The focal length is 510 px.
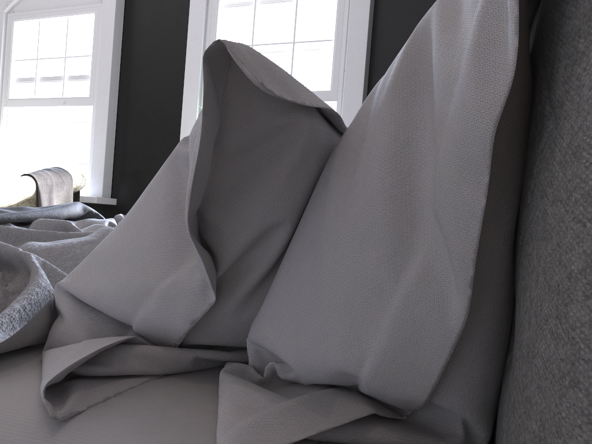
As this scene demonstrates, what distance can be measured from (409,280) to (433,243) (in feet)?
0.13

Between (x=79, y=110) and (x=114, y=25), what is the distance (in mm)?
1015

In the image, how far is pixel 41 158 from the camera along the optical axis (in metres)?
5.94

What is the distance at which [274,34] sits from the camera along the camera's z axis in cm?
479

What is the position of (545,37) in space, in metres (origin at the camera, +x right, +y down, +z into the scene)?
(0.20, -0.15, 0.41)

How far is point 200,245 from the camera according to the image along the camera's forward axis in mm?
592

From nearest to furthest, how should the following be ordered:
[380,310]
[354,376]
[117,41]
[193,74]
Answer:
1. [380,310]
2. [354,376]
3. [193,74]
4. [117,41]

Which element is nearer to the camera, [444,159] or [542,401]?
[542,401]

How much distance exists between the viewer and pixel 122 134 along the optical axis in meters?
5.55

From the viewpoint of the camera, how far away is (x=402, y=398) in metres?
0.51

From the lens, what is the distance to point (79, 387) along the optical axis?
0.58 m

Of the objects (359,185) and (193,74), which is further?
(193,74)

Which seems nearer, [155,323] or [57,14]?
[155,323]

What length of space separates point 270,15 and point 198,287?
4683 mm

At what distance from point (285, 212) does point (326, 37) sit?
4348 millimetres

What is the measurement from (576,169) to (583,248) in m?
0.05

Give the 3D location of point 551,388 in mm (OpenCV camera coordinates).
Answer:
(163, 100, 326)

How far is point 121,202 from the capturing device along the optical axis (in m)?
5.54

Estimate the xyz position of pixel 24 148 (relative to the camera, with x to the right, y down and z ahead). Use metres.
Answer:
(-3.20, -0.98, 6.04)

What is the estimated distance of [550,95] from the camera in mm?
380

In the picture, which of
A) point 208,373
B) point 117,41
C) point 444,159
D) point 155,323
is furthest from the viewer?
point 117,41

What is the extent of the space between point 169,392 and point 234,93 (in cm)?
36

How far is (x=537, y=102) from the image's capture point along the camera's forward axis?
41 centimetres
